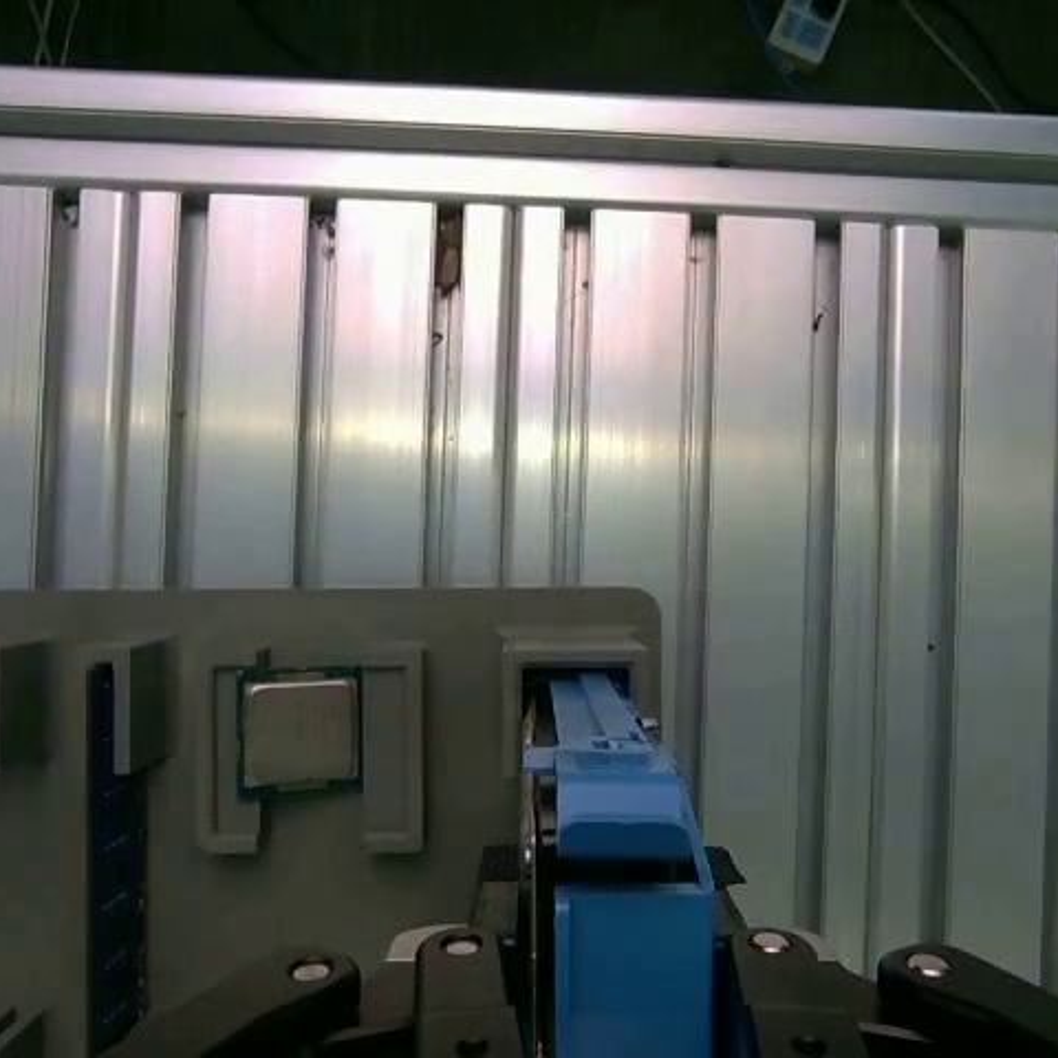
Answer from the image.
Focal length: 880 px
Grasp planning: width of the square silver chip?
Approximately 3.2 cm.
